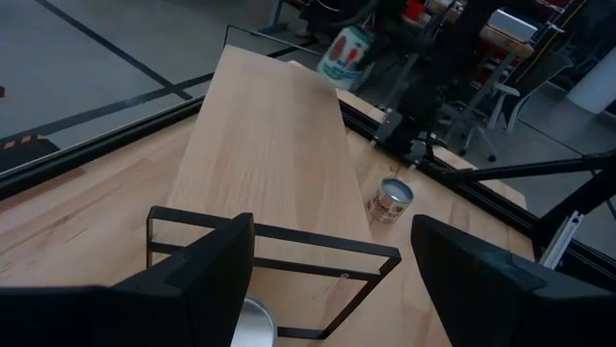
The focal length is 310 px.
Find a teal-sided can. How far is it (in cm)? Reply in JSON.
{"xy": [337, 66], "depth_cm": 47.0}
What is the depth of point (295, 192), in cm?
32.9
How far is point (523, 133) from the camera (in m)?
3.542
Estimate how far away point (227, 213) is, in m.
0.279
